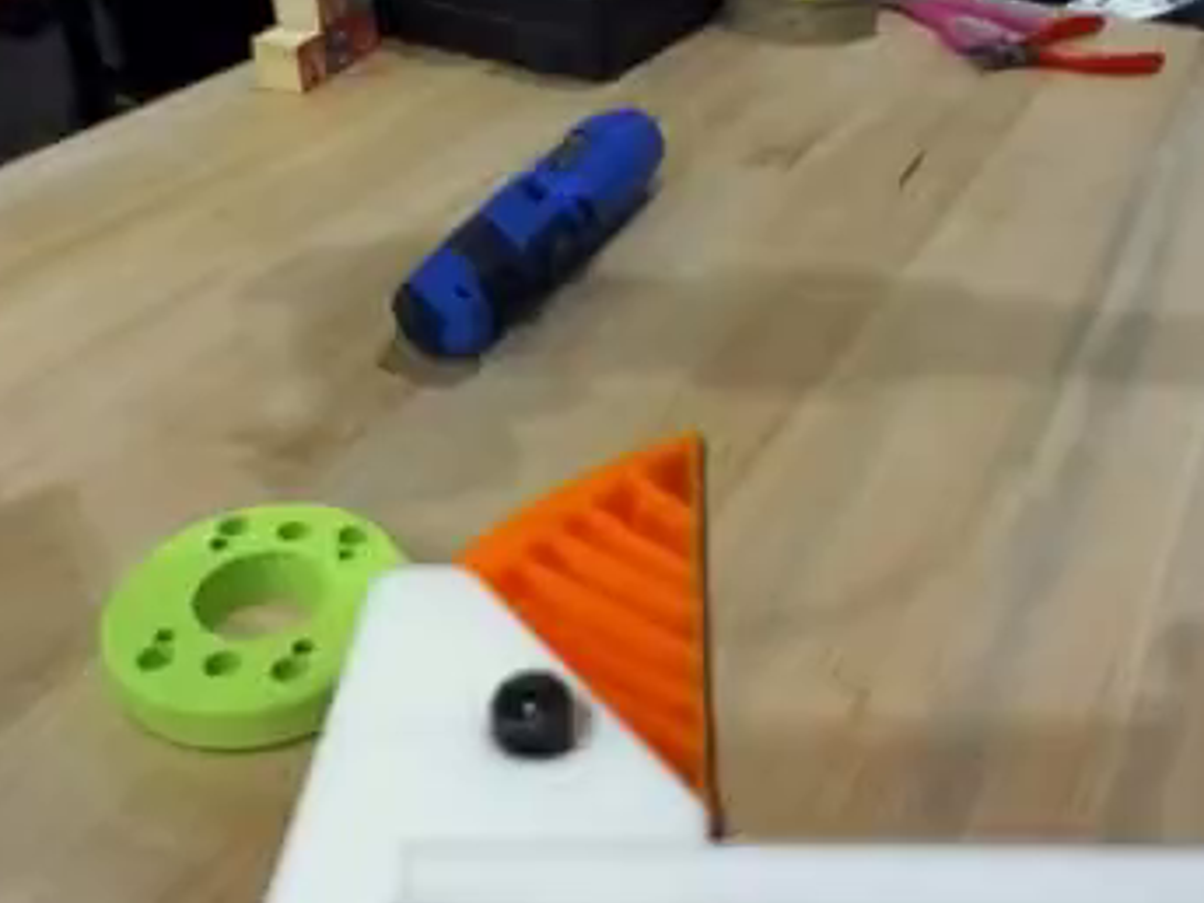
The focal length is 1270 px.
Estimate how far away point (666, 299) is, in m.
0.568
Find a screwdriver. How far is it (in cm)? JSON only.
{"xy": [523, 232], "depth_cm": 54.2}
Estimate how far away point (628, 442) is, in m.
0.478
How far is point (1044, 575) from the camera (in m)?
0.424
